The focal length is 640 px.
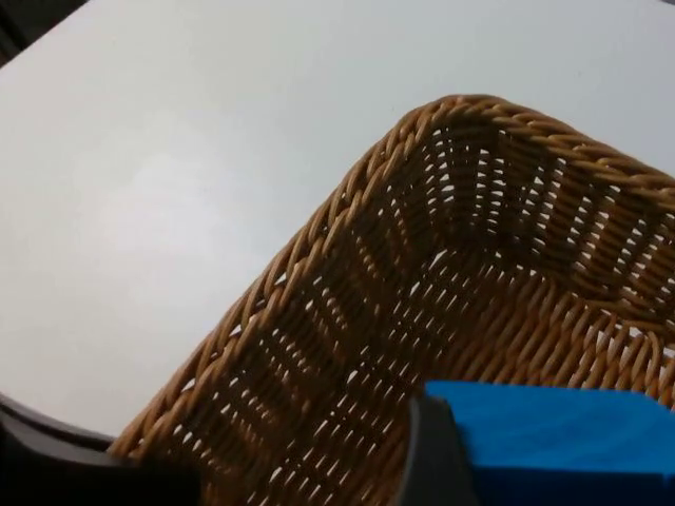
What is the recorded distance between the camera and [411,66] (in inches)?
18.98

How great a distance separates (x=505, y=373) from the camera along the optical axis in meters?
0.29

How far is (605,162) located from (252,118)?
0.952 ft

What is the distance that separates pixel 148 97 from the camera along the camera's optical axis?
0.51m

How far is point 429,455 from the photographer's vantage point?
94mm

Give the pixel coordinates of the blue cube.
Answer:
[558, 443]

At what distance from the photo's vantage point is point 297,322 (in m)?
0.26

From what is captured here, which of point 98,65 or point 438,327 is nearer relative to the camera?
point 438,327

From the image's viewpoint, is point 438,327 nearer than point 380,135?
Yes

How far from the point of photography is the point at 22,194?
481 mm

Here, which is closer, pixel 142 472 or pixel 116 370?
pixel 142 472

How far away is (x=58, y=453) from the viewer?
0.18 meters

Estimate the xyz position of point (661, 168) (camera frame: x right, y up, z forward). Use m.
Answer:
(0.201, 0.064, 0.402)

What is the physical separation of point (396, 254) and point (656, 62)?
0.28m

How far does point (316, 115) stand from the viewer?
0.47 meters

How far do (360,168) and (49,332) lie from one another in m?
0.26

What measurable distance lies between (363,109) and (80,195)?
0.705 feet

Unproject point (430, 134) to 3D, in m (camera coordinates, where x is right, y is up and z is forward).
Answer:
(0.041, 0.060, 0.281)
